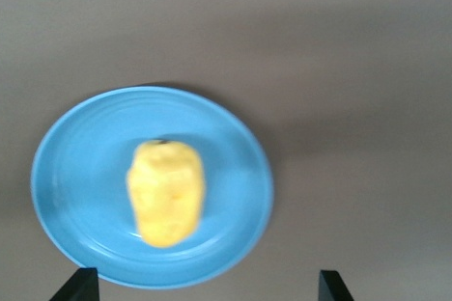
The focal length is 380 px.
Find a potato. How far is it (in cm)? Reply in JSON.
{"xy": [166, 192], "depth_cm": 28.3}
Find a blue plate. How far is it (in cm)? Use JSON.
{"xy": [70, 151], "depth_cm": 31.1}
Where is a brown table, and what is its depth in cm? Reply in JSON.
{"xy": [389, 54], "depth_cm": 31.1}
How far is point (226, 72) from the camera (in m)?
0.31
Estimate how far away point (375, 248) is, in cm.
38.7
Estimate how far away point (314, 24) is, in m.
0.30
